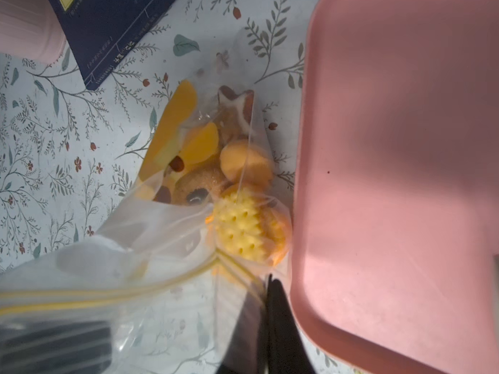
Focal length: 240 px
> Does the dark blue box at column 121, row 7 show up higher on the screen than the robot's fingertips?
yes
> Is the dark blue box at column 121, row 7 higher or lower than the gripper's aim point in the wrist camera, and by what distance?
up: 4.0 inches
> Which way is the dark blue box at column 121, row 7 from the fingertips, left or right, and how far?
left: 5.6 inches
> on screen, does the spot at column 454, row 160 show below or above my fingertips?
above
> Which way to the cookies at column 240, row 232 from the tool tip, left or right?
left
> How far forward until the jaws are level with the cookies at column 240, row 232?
2.0 inches
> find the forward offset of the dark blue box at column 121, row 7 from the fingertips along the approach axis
8.0 inches
